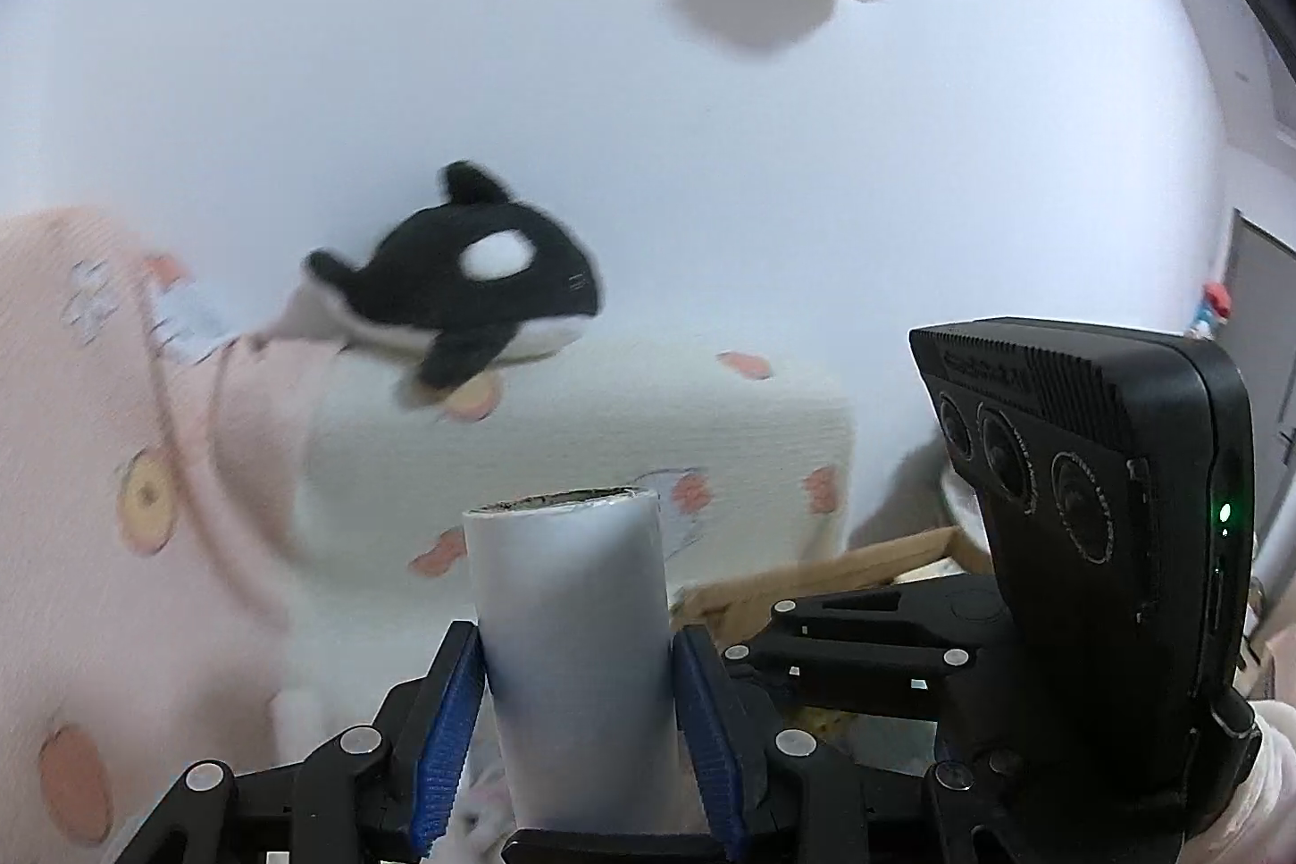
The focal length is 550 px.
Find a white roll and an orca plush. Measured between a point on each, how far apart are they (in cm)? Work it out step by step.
White roll: at (570, 586), depth ≈ 9.7 cm
Orca plush: at (480, 280), depth ≈ 35.2 cm
Difference in the image plane ≈ 17.9 cm
Depth difference = 35.2 - 9.7 = 25.5 cm
Straight-line distance = sqrt(difference in the image plane^2 + depth difference^2) = sqrt(17.9^2 + 25.5^2) = 31.2 cm
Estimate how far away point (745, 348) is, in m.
0.543
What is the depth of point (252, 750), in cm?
34.1
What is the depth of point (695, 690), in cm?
9.6
